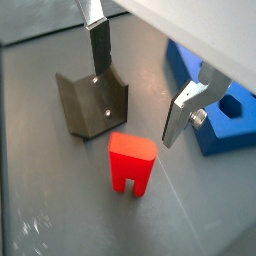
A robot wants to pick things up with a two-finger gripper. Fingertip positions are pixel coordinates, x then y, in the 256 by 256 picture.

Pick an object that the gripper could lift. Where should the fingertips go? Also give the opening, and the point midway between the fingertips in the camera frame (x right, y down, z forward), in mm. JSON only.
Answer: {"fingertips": [[109, 134], [157, 194]], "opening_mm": 84, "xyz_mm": [8, 32, 196]}

